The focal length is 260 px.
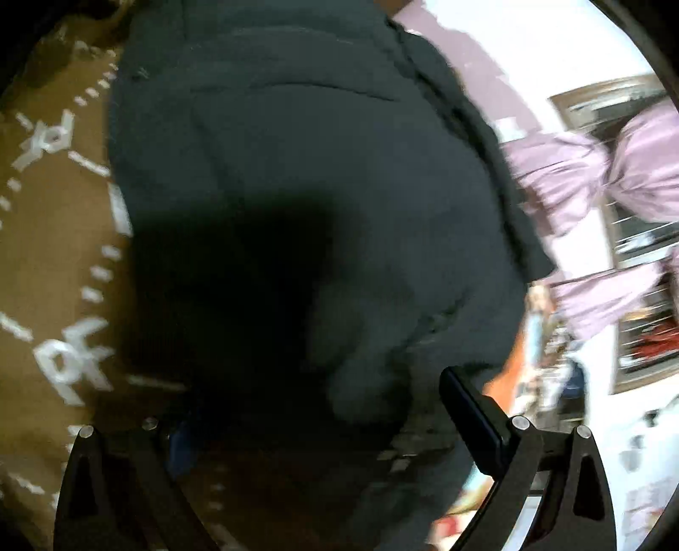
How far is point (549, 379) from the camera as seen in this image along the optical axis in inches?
28.84

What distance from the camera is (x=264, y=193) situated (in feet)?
0.361

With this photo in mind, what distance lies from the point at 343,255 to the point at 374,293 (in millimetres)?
25

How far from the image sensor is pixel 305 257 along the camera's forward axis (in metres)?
0.117

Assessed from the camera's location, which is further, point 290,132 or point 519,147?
point 519,147

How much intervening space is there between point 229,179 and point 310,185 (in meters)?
0.040

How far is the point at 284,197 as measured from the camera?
0.375ft

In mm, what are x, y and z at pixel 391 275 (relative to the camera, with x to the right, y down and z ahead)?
(31, -9, 138)

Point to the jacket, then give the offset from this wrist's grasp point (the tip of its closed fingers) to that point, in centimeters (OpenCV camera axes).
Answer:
(296, 169), offset (-2.0, -9.8, -1.0)

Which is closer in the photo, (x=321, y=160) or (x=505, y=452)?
(x=505, y=452)

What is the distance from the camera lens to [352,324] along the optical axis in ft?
0.401

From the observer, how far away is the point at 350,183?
0.132 metres

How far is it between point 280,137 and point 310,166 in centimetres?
2.3

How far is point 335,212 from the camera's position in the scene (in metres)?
0.126

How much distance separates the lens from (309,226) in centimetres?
11.9

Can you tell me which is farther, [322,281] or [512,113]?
[512,113]

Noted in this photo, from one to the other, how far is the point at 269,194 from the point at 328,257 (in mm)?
41

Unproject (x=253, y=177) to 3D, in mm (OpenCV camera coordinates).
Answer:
(-37, -53, 109)
